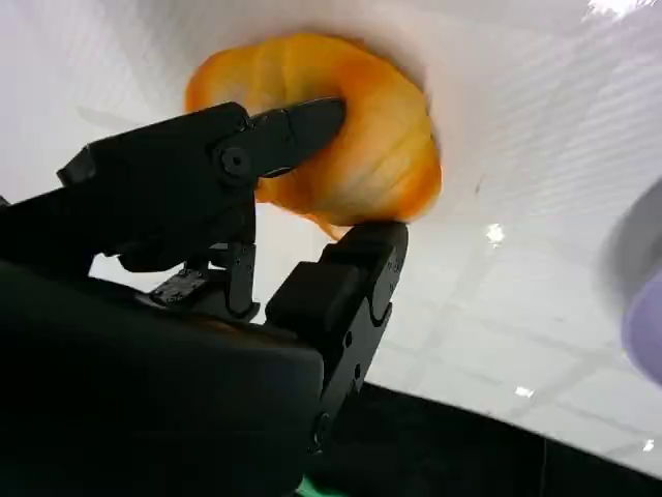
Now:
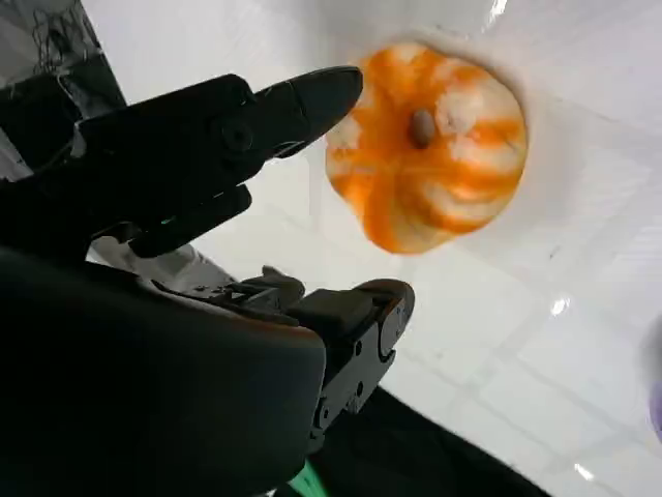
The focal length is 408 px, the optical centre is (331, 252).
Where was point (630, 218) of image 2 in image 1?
[558, 121]
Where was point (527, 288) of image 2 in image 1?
[459, 234]
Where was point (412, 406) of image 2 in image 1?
[376, 381]
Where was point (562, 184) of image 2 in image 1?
[468, 97]
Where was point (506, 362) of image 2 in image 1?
[457, 318]
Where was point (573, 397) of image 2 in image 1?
[535, 336]
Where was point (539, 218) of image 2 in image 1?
[452, 148]
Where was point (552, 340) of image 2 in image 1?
[500, 283]
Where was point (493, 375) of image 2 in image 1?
[448, 333]
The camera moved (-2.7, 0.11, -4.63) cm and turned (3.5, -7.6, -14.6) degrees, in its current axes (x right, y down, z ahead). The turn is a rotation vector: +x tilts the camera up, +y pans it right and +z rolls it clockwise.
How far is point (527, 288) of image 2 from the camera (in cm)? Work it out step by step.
In image 1: (459, 234)
Lens distortion: small
With the camera's turn undone = (459, 234) rotated by (-3.5, 7.6, 14.6) degrees = (518, 300)
Disparity in y = 300 - 288 = 12 px
Pixels from centre = 300 - 252 = 48 px
Depth = (focal length * move down - pixels from centre * move ahead) / disparity = (408 * 0.11 - 48 * (-4.63)) / 12 = (44.88 - (-222.24)) / 12 = 267.12 / 12 = 22.3 cm
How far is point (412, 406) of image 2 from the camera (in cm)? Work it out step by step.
In image 1: (376, 381)
Lens distortion: small
With the camera's turn undone = (376, 381) rotated by (-3.5, 7.6, 14.6) degrees = (394, 426)
Disparity in y = 426 - 406 = 20 px
Pixels from centre = 426 - 252 = 174 px
Depth = (focal length * move down - pixels from centre * move ahead) / disparity = (408 * 0.11 - 174 * (-4.63)) / 20 = (44.88 - (-805.62)) / 20 = 850.5 / 20 = 42.5 cm
